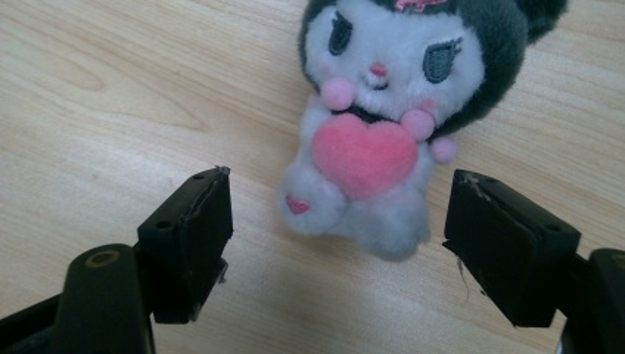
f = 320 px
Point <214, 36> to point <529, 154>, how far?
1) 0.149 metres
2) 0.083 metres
1
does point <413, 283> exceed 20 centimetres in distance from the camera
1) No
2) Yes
1
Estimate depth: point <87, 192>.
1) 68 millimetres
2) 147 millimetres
2
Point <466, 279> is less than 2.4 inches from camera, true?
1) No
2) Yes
1
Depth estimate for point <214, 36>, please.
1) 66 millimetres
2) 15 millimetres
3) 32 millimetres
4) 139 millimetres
4
